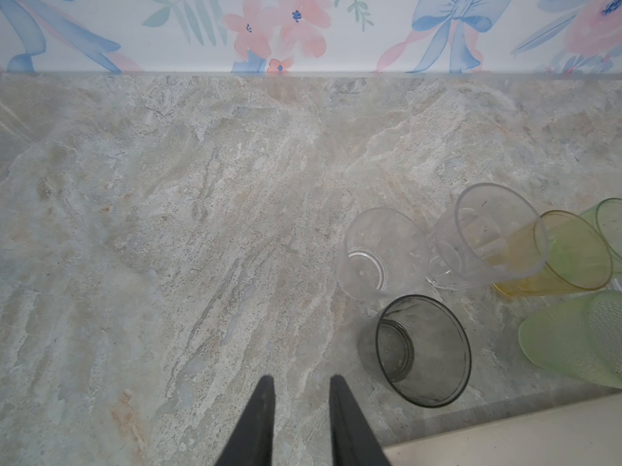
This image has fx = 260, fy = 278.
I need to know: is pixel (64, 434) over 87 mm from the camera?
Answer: yep
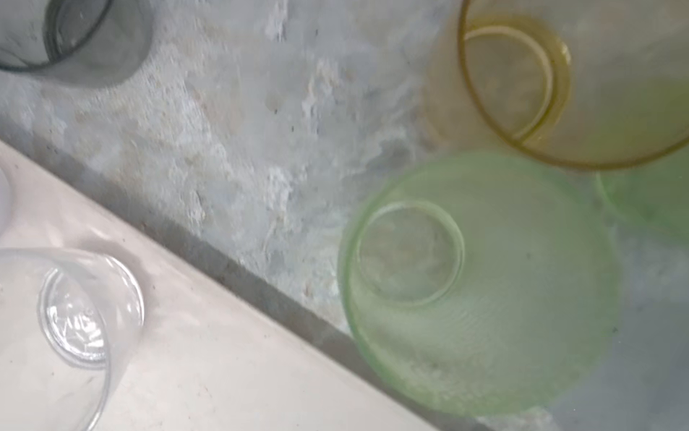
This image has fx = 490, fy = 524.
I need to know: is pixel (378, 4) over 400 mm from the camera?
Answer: nope
